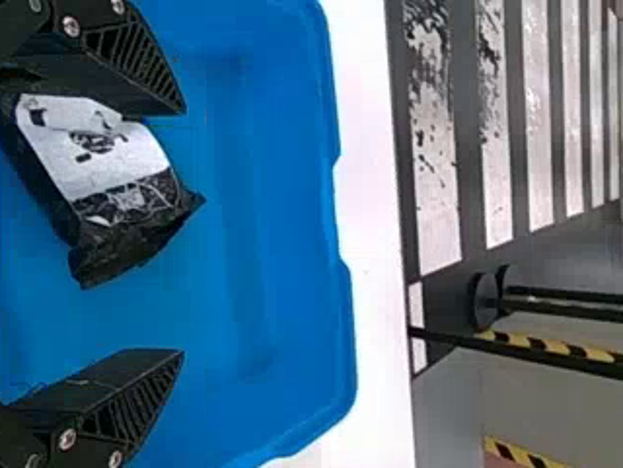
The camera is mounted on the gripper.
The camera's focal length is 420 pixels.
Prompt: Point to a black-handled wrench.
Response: black-handled wrench not found

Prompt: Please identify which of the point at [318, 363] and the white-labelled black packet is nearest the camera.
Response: white-labelled black packet

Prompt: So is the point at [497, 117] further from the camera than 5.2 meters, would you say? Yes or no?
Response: no

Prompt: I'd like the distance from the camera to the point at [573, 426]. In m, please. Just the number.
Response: 2.033

